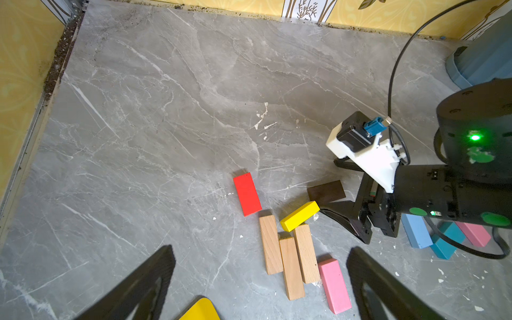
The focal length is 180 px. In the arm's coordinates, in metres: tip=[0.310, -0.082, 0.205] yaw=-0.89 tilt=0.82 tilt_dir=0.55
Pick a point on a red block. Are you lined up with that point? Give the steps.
Red block: at (247, 194)
Spot straight below the gripper: (239, 234)
Offset right in the image ≈ 0.010 m
Offset up in the image ≈ 0.056 m
Image right, in the arm's axes = (cos(yaw), sin(yaw)) = (cos(-0.89), sin(-0.89)) = (0.629, -0.777)
Image up, in the arm's axes = (-sin(yaw), cos(yaw)) = (0.777, 0.629)
Move = offset right × image right + offset up × image up = 0.010 × (0.629, -0.777) + 0.056 × (0.777, 0.629) = (0.050, 0.027) m
Target = tip + move = (0.310, -0.082) + (0.050, 0.027) = (0.360, -0.055) m
Distance to move = √(0.050² + 0.027²) = 0.057 m
Lined up (within 0.02 m)? 0.057 ≥ 0.02, so no
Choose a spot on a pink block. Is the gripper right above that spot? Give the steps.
Pink block: at (334, 285)
Spot straight below the gripper: (239, 234)
Offset right in the image ≈ 0.142 m
Offset up in the image ≈ -0.066 m
Image right, in the arm's axes = (cos(yaw), sin(yaw)) = (cos(-0.89), sin(-0.89)) = (0.629, -0.777)
Image up, in the arm's axes = (-sin(yaw), cos(yaw)) = (0.777, 0.629)
Move = offset right × image right + offset up × image up = 0.142 × (0.629, -0.777) + (-0.066) × (0.777, 0.629) = (0.038, -0.152) m
Target = tip + move = (0.310, -0.082) + (0.038, -0.152) = (0.348, -0.234) m
Distance to move = √(0.038² + (-0.152)²) = 0.157 m
Lined up (within 0.02 m)? 0.157 ≥ 0.02, so no
